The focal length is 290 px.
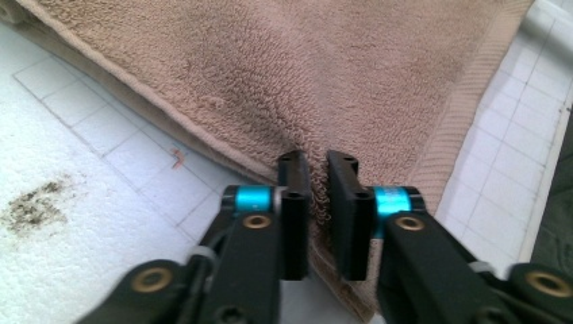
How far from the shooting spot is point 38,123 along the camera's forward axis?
0.432 ft

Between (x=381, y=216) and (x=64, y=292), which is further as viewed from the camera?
(x=64, y=292)

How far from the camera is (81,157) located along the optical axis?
126mm

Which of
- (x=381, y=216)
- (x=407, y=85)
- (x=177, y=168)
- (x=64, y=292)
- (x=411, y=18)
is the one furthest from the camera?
(x=411, y=18)

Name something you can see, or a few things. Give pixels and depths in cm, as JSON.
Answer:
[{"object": "dark stain", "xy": [34, 205], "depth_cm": 11.3}, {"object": "towel", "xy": [325, 81], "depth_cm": 14.7}]

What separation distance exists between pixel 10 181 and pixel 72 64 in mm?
64

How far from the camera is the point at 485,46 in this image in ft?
0.622

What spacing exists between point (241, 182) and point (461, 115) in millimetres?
122

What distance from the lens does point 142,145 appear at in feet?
0.435

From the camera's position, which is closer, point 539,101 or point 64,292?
point 64,292

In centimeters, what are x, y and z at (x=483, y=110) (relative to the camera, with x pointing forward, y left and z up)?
(17.2, -11.6, 3.1)

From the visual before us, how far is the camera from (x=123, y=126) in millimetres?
137

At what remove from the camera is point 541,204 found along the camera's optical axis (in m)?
0.141

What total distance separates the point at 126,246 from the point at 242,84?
0.078 meters

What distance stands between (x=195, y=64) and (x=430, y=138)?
11.6 centimetres

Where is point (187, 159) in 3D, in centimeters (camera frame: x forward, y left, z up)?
(13.0, 4.4, 0.1)

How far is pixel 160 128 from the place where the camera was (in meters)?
0.129

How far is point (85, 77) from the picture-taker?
146 millimetres
